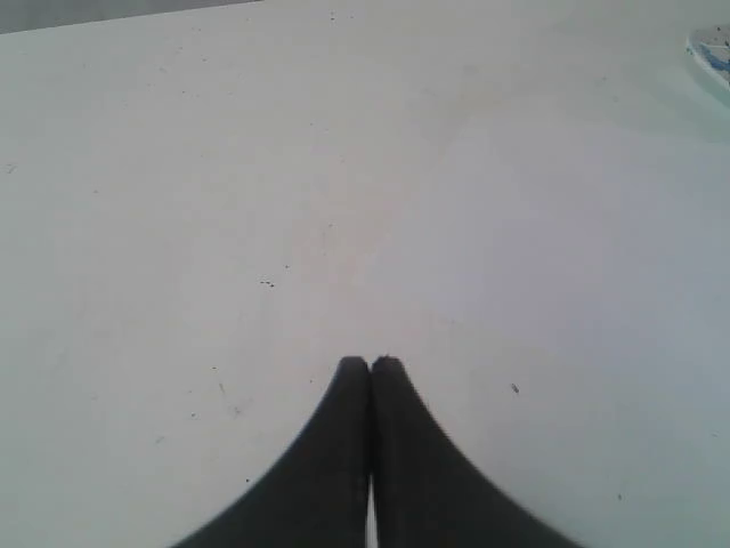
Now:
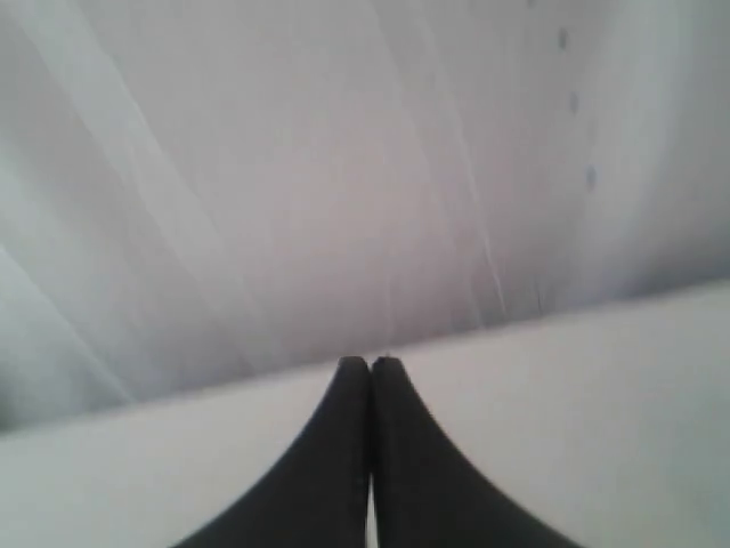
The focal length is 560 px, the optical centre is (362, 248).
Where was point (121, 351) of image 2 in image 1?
out of view
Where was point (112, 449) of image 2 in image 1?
out of view
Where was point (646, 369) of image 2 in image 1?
out of view
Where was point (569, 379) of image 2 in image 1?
out of view
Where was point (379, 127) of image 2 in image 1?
out of view
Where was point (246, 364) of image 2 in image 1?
out of view
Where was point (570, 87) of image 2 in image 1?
out of view
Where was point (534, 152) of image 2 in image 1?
out of view
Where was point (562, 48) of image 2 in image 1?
out of view
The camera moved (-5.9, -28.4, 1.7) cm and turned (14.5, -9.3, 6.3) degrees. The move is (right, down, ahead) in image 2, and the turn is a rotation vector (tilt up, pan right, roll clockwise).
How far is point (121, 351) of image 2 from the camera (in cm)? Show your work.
Match in image 1: out of view, so can't triangulate
Estimated depth ≈ 77.5 cm
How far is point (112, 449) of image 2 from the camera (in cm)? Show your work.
Match in image 1: out of view, so can't triangulate
Estimated depth ≈ 72.3 cm
